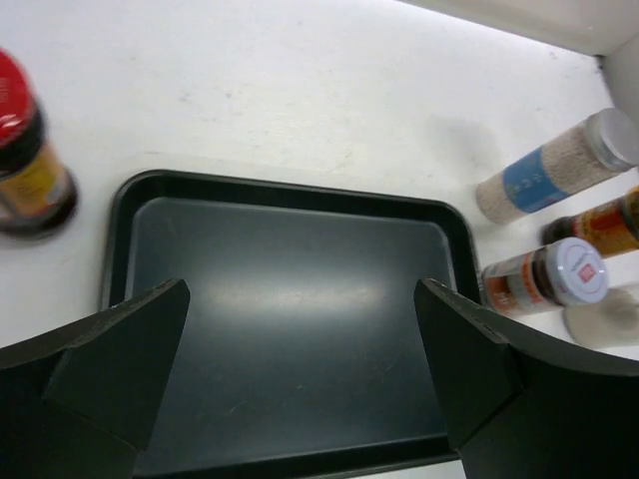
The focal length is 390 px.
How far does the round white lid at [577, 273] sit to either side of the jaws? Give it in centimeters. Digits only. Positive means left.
-23.9
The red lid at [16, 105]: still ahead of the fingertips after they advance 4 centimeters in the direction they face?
Yes
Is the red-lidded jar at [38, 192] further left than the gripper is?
Yes
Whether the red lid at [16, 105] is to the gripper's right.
No
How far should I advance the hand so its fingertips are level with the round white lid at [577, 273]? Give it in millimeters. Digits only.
115
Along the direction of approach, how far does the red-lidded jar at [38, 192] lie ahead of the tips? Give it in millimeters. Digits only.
94
